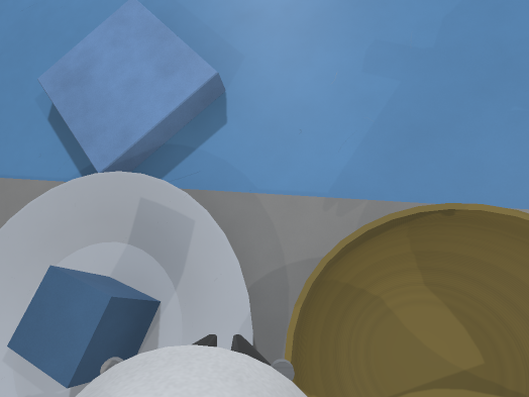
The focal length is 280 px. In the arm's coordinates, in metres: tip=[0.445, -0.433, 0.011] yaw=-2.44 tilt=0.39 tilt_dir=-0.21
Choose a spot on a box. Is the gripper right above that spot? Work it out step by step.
Box: pixel (129, 88)
Spot straight below the gripper: (245, 337)
Offset right in the picture ~ -0.106 m
Offset up in the picture ~ 0.200 m
Picture right, in the arm's axes = (cos(yaw), sin(yaw)) = (cos(-2.44), sin(-2.44)) = (-0.764, -0.645)
Picture up, in the arm's axes = (-sin(yaw), cos(yaw)) = (0.645, -0.764)
Move = offset right * picture right + offset up * picture up = -0.106 * (-0.764, -0.645) + 0.200 * (0.645, -0.764) = (0.210, -0.084) m
New position = tip + move = (0.445, -0.433) + (0.210, -0.084) = (0.655, -0.517) m
Distance to move = sqrt(0.210**2 + (-0.084)**2) = 0.226 m
Lined up (within 0.02 m)? 0.226 >= 0.02, so no
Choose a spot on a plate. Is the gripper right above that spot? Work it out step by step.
Plate: pixel (94, 237)
Spot straight below the gripper: (245, 337)
Offset right in the picture ~ -0.128 m
Offset up in the picture ~ 0.070 m
Picture right, in the arm's axes = (cos(yaw), sin(yaw)) = (cos(-2.44), sin(-2.44)) = (-0.764, -0.645)
Picture up, in the arm's axes = (-sin(yaw), cos(yaw)) = (0.645, -0.764)
Move = offset right * picture right + offset up * picture up = -0.128 * (-0.764, -0.645) + 0.070 * (0.645, -0.764) = (0.143, 0.029) m
New position = tip + move = (0.445, -0.433) + (0.143, 0.029) = (0.588, -0.404) m
Distance to move = sqrt(0.143**2 + 0.029**2) = 0.146 m
Lined up (within 0.02 m)? 0.146 >= 0.02, so no
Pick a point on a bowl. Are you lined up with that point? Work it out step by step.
Bowl: pixel (446, 331)
Spot straight below the gripper: (245, 337)
Offset right in the picture ~ 0.107 m
Offset up in the picture ~ 0.004 m
Picture right, in the arm's axes = (cos(yaw), sin(yaw)) = (cos(-2.44), sin(-2.44)) = (-0.764, -0.645)
Picture up, in the arm's axes = (-sin(yaw), cos(yaw)) = (0.645, -0.764)
Move = offset right * picture right + offset up * picture up = 0.107 * (-0.764, -0.645) + 0.004 * (0.645, -0.764) = (-0.079, -0.072) m
New position = tip + move = (0.445, -0.433) + (-0.079, -0.072) = (0.366, -0.505) m
Distance to move = sqrt((-0.079)**2 + (-0.072)**2) = 0.107 m
Lined up (within 0.02 m)? 0.107 >= 0.02, so no
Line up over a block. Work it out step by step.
Block: pixel (82, 324)
Spot straight below the gripper: (245, 337)
Offset right in the picture ~ -0.081 m
Offset up in the picture ~ 0.007 m
Picture right, in the arm's axes = (cos(yaw), sin(yaw)) = (cos(-2.44), sin(-2.44)) = (-0.764, -0.645)
Picture up, in the arm's axes = (-sin(yaw), cos(yaw)) = (0.645, -0.764)
Move = offset right * picture right + offset up * picture up = -0.081 * (-0.764, -0.645) + 0.007 * (0.645, -0.764) = (0.066, 0.047) m
New position = tip + move = (0.445, -0.433) + (0.066, 0.047) = (0.511, -0.386) m
Distance to move = sqrt(0.066**2 + 0.047**2) = 0.081 m
Lined up before moving (within 0.02 m)? 0.081 >= 0.02, so no
